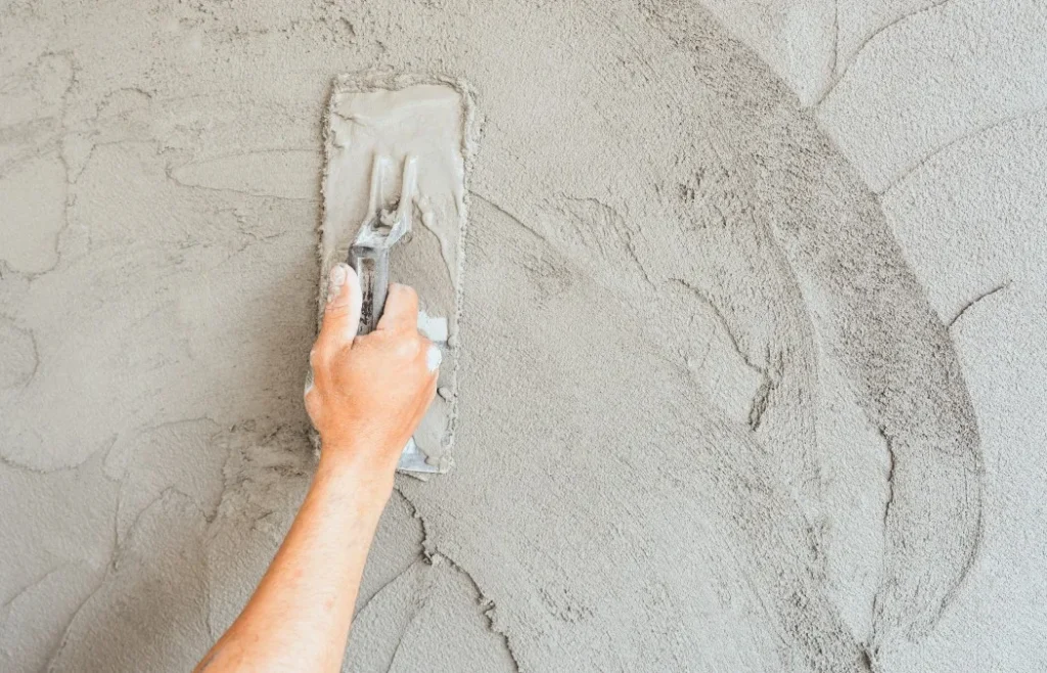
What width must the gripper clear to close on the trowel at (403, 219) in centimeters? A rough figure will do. roughly 10 cm
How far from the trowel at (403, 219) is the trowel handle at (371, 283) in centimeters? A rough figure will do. It comes to 5 cm.
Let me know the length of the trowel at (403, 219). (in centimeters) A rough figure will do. Looks like 29 cm.
